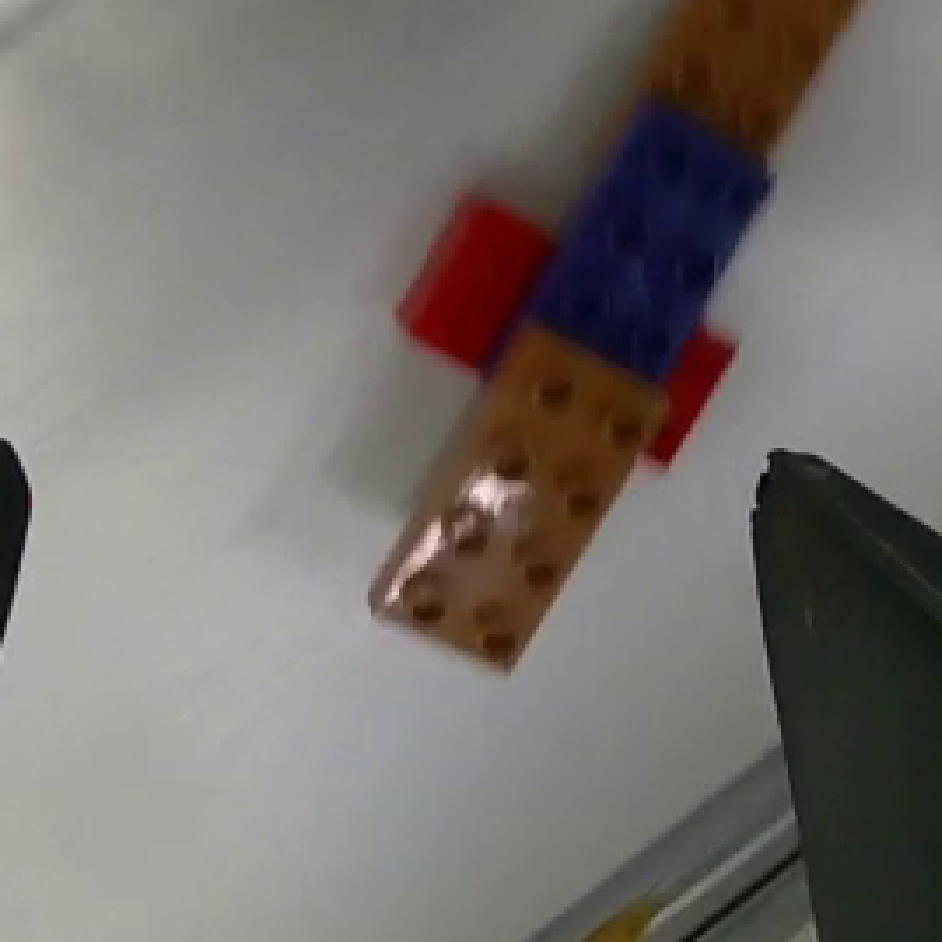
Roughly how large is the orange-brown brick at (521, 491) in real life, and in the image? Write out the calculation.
Actual size: about 6.0 cm
Edge pixels: (437, 635), (597, 363)
Size in pixels = sqrt((597 - 437)^2 + (635 - 363)^2) = 316 px
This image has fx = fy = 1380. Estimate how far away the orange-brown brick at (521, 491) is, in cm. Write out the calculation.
Depth = focal length * actual size / size in pixels = 1380 * 6.0 / 316 = 26.2 cm
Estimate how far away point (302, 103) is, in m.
0.273
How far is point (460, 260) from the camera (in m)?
0.268
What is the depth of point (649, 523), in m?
0.308
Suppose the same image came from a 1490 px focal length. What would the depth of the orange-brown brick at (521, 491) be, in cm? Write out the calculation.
Depth = focal length * actual size / size in pixels = 1490 * 6.0 / 316 = 28.3 cm
